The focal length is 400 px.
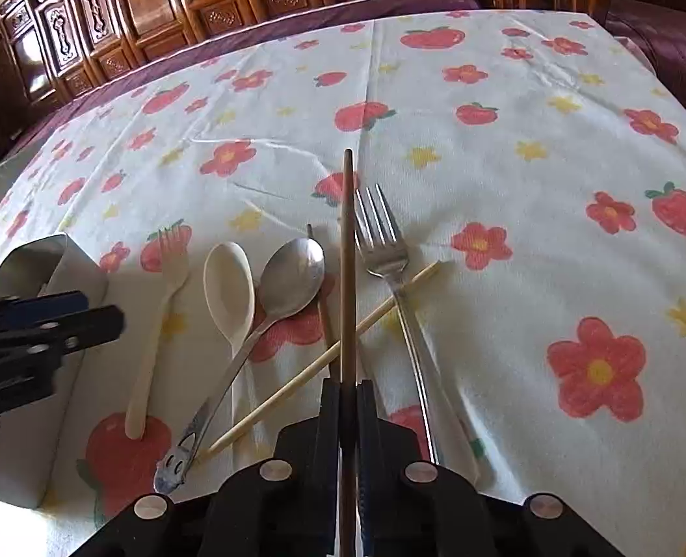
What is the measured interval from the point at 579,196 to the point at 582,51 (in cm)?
26.8

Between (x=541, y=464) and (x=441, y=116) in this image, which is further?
(x=441, y=116)

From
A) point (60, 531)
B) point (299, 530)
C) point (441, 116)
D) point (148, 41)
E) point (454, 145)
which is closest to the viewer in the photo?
point (299, 530)

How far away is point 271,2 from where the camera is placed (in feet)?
3.31

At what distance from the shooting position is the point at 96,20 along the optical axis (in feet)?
3.47

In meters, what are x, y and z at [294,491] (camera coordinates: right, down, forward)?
(-0.010, 0.044, 0.075)

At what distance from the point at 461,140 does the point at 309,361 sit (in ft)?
0.66

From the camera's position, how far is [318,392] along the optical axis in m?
0.20

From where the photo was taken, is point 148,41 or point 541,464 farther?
point 148,41

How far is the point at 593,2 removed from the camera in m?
0.46

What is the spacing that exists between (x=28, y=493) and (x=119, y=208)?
28.0 cm

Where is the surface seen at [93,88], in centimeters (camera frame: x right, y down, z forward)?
(-100.4, -77.9, 125.3)

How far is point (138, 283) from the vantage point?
28.1cm

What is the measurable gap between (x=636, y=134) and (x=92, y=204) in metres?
0.55

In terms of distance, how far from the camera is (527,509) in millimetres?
62

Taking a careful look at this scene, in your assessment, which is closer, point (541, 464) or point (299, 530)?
point (299, 530)

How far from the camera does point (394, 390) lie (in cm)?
18.8

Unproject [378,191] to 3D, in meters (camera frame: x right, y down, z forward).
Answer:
(0.024, -0.060, 0.271)

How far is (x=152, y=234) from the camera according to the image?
0.31 meters

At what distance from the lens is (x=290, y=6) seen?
101.4cm

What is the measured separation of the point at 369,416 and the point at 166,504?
56mm

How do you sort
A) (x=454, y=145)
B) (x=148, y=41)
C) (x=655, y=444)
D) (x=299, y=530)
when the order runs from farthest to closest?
1. (x=148, y=41)
2. (x=454, y=145)
3. (x=655, y=444)
4. (x=299, y=530)

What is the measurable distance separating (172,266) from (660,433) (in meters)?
0.33
